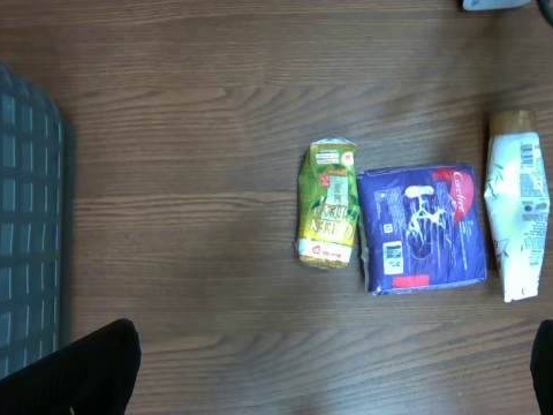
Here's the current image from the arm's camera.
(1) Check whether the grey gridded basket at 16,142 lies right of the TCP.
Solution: no
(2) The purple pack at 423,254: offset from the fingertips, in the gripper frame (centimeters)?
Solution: right 9.5 centimeters, down 13.4 centimeters, forward 24.7 centimeters
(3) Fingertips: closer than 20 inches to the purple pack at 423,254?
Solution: yes
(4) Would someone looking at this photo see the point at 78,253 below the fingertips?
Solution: no
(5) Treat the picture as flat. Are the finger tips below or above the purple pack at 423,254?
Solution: below
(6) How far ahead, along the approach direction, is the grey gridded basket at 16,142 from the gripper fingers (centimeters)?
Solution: 23.4 centimeters
